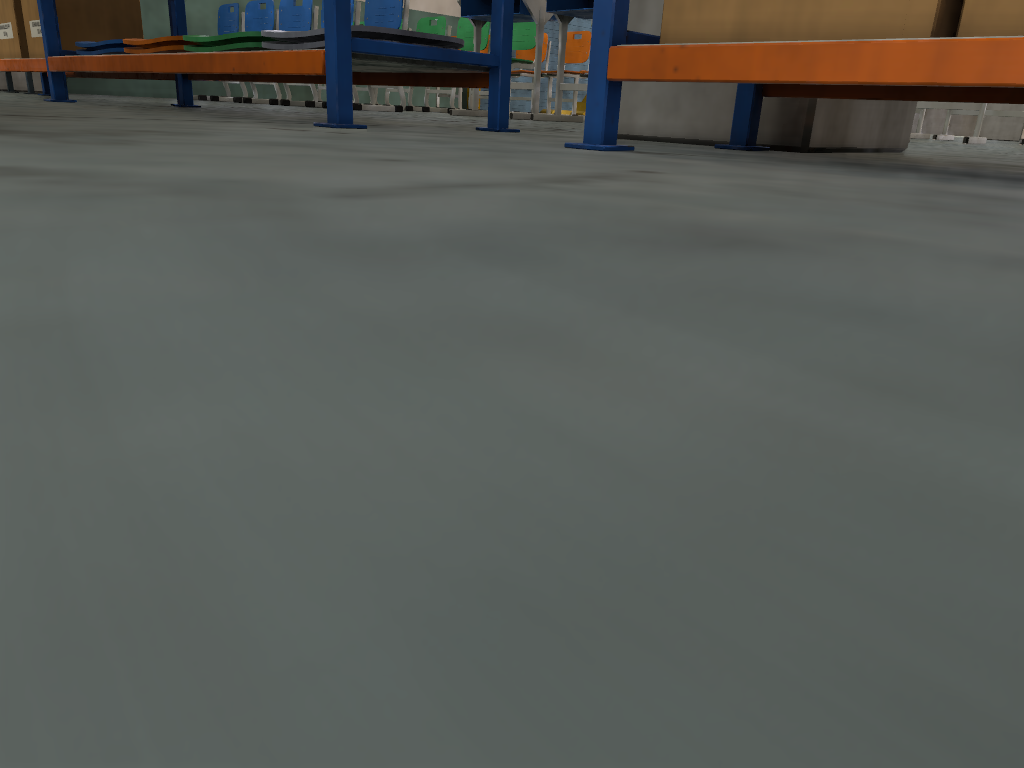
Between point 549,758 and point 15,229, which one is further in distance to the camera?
point 15,229

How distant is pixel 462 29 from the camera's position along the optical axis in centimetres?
654.5

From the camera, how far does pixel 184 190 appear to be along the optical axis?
16.68 inches

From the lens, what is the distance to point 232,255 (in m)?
0.258

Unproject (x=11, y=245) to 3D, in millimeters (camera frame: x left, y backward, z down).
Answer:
(169, -255, -47)

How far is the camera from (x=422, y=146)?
101.2 cm

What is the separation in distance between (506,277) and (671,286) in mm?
54

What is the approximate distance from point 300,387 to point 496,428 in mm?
40

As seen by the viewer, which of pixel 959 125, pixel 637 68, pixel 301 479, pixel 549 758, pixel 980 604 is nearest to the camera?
pixel 549 758

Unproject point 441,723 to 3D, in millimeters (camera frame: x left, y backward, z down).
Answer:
(6, -67, 30)

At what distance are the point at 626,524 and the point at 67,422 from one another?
3.58 inches

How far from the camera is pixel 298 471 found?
0.111 meters

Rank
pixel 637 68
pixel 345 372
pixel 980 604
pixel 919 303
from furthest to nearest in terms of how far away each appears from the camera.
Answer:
pixel 637 68 > pixel 919 303 > pixel 345 372 > pixel 980 604

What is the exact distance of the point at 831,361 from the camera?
176 millimetres

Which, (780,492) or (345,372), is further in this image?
(345,372)

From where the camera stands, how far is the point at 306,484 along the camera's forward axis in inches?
4.21

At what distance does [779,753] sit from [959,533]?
2.15 inches

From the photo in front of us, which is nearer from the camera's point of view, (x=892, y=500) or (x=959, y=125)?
(x=892, y=500)

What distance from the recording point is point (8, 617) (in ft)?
0.253

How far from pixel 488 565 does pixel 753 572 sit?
3.2 cm

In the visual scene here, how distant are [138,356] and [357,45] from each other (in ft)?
5.091

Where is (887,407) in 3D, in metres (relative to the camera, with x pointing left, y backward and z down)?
(-0.074, -0.148, 0.005)

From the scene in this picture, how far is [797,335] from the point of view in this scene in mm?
196
